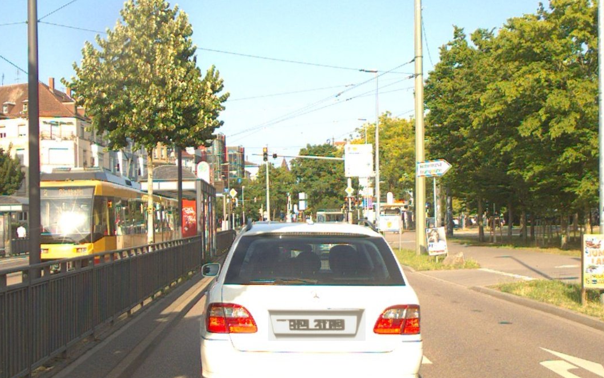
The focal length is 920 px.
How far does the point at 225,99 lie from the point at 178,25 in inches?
76.3

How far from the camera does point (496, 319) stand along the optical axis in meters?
14.2

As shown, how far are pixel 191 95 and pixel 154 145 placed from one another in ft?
4.24

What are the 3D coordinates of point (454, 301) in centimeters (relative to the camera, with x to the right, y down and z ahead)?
(294, 207, 1782)

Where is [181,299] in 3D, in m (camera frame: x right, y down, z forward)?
(-2.17, 1.89, 16.48)

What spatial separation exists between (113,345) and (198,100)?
33.6 ft

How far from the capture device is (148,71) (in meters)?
19.1

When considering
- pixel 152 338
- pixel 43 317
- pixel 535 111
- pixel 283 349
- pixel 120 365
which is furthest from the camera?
pixel 535 111

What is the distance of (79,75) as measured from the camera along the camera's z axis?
62.9ft

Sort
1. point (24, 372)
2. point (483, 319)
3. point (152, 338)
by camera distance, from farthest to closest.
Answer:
point (483, 319)
point (152, 338)
point (24, 372)

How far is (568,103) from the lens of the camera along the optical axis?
109 feet

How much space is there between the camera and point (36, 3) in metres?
8.54

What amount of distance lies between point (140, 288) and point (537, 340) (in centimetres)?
626

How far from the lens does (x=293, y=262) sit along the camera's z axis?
8.32 m

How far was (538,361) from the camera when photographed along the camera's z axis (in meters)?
10.1

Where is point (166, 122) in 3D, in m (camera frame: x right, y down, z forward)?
(-2.82, -1.32, 19.16)

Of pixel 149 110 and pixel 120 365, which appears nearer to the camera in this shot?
pixel 120 365

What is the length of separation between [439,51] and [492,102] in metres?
15.2

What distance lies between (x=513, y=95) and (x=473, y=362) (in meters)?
25.2

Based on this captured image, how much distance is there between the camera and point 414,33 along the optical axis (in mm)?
38316

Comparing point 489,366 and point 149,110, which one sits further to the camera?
point 149,110

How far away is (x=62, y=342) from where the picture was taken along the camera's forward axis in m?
8.88

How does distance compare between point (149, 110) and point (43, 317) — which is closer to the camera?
point (43, 317)
